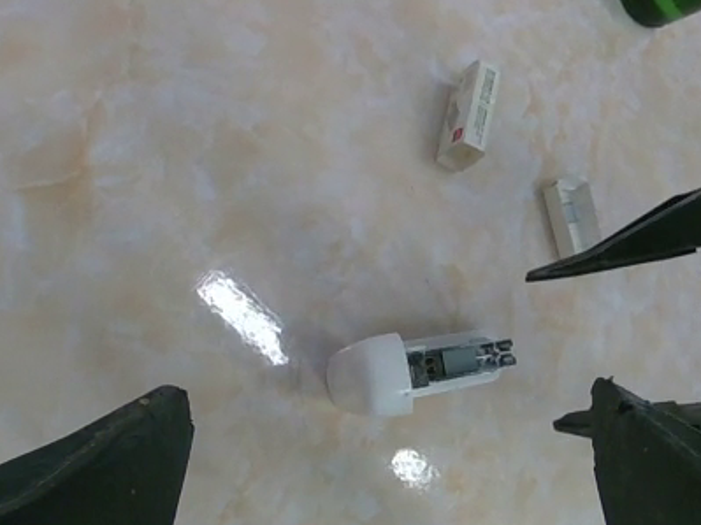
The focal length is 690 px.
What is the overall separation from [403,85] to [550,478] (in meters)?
0.24

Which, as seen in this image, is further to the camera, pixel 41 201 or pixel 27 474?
pixel 41 201

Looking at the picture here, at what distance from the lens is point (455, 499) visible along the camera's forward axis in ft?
1.18

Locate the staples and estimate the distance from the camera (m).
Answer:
[469, 113], 0.380 m

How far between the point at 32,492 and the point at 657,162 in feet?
1.64

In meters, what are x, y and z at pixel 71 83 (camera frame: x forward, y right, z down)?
(0.315, -0.123, -0.079)

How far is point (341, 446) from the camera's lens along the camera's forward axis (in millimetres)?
335

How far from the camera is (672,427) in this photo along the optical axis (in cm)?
10.8

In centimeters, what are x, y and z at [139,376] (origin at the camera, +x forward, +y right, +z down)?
(30.0, -9.2, 5.0)

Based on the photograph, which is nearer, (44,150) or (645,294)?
(44,150)

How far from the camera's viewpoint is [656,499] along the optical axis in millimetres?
105

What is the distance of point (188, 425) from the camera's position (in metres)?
0.15

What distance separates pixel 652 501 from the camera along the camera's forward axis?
0.346ft

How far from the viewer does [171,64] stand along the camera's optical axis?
339 mm

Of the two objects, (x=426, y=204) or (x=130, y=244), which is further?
(x=426, y=204)

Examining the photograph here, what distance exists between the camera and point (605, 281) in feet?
1.46

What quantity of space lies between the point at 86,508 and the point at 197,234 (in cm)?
23.3

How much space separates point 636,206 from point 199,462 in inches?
13.58
